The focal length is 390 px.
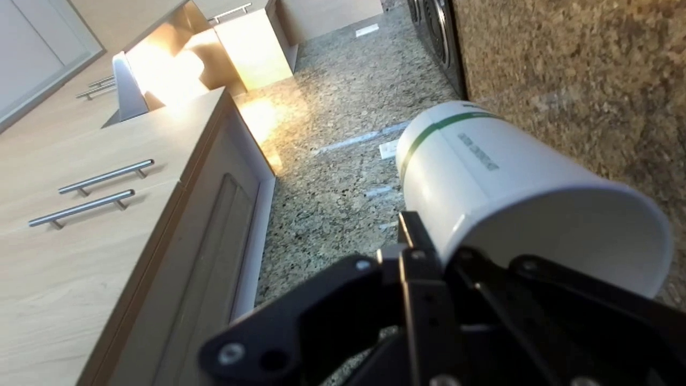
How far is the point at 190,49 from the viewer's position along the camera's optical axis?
1.680 meters

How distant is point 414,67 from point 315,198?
78.9 cm

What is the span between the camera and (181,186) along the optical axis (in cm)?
69.1

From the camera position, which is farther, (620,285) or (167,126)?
(167,126)

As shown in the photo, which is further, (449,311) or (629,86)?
(629,86)

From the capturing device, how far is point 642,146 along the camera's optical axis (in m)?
0.358

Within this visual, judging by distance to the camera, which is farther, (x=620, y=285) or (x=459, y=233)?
(x=620, y=285)

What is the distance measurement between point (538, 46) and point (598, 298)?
20.31 inches

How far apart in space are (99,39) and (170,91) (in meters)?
1.271

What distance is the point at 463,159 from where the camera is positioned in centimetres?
14.6

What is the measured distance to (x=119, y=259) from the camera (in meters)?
0.552

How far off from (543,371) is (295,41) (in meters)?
2.483

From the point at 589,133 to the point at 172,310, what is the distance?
608 mm

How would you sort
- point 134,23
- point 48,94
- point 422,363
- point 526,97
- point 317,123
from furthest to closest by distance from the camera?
point 134,23 → point 48,94 → point 317,123 → point 526,97 → point 422,363

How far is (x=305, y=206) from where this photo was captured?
1057mm

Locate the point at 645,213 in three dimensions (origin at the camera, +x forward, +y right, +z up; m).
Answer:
(0.138, 0.105, -0.007)

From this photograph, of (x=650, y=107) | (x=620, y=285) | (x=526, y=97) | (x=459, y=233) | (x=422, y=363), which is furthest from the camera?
(x=526, y=97)

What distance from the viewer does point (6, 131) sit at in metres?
1.412

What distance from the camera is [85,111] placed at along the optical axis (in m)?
1.287

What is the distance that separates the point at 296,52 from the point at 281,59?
0.347 m

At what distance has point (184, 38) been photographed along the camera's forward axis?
1.594 m

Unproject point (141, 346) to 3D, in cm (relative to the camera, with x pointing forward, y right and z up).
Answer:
(50.5, -26.2, -19.6)

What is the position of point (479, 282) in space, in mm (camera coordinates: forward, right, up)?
(105, 36, -24)
